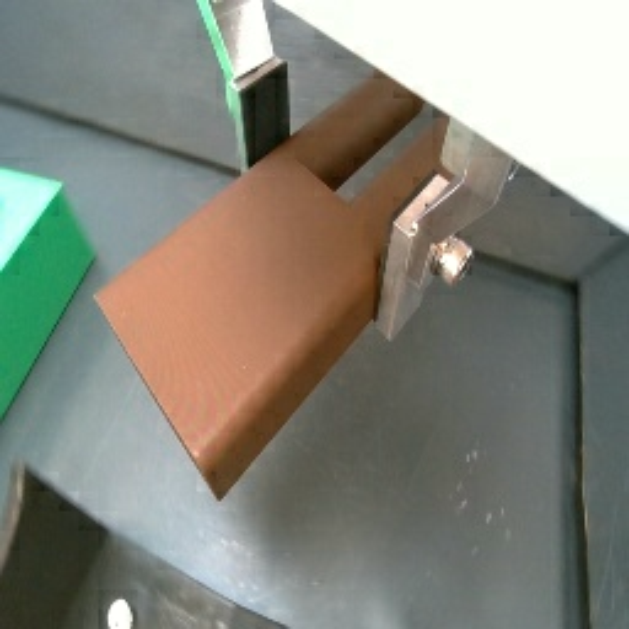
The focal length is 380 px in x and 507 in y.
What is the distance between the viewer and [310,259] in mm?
124

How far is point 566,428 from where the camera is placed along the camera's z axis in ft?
0.70

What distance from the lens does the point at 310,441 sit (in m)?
0.21

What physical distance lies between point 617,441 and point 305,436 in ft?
0.52

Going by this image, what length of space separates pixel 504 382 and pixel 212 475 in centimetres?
19.2

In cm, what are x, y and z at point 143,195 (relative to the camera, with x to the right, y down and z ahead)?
(-13.2, -7.3, 30.9)

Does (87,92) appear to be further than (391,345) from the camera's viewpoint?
Yes

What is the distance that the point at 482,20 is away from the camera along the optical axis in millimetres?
61

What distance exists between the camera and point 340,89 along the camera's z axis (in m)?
0.28

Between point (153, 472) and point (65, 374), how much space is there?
0.08 meters

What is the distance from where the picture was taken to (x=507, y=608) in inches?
6.95

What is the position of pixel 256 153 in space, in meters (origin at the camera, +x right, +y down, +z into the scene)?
(-0.020, -0.049, 0.154)

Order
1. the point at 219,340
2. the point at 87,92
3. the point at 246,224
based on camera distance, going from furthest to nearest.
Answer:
the point at 87,92 → the point at 246,224 → the point at 219,340

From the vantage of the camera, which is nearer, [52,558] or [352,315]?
[352,315]

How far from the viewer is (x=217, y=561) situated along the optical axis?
0.617 feet

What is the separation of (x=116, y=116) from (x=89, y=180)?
5.1 centimetres

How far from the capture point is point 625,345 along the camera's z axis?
0.688 ft

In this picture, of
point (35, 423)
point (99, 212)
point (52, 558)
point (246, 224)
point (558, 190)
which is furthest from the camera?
point (99, 212)

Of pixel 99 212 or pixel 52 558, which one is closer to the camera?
pixel 52 558

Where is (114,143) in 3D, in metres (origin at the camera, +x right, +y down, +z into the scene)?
(-0.173, -0.115, 0.341)

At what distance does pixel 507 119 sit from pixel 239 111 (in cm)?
10.1

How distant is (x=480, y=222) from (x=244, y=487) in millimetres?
199

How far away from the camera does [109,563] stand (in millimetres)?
182
